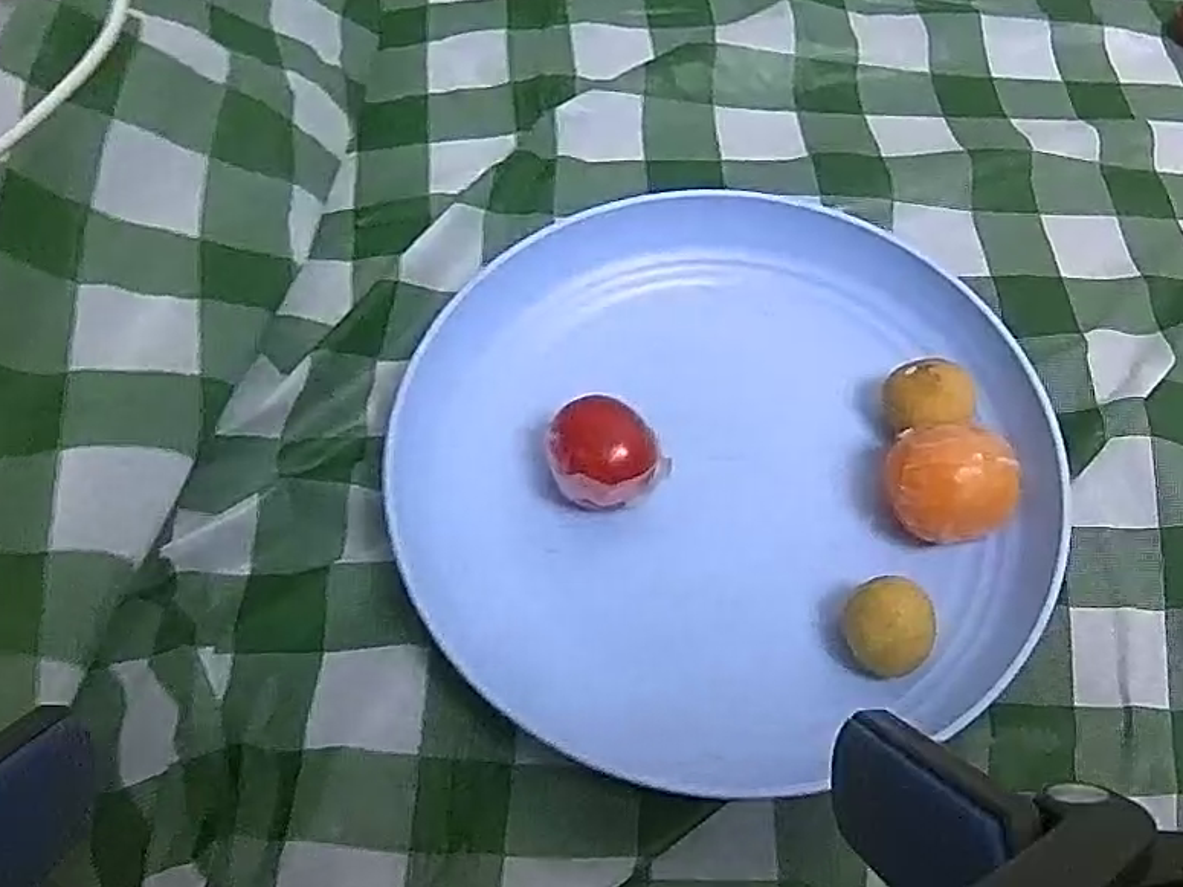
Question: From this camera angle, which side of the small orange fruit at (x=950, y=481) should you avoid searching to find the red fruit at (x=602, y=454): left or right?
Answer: Right.

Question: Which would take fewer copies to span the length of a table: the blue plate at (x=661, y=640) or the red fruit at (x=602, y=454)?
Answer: The blue plate.

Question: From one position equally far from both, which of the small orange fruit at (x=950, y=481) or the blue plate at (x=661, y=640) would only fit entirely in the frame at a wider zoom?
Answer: The blue plate.

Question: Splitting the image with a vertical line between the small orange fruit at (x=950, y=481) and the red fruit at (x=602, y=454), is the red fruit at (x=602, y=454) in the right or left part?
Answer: Left.

